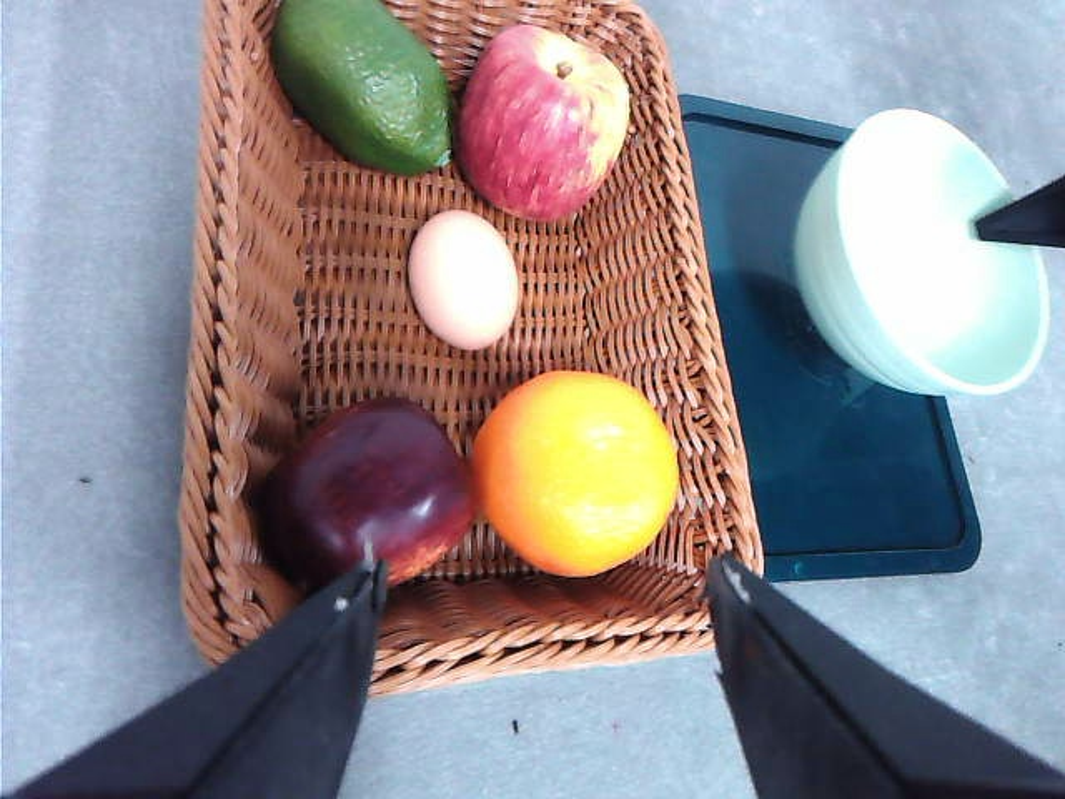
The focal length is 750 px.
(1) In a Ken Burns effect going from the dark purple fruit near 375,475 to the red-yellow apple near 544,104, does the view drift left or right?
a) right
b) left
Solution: a
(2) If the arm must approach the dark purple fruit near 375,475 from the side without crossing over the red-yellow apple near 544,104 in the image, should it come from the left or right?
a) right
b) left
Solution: b
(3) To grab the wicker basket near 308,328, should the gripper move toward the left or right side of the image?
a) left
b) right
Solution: a
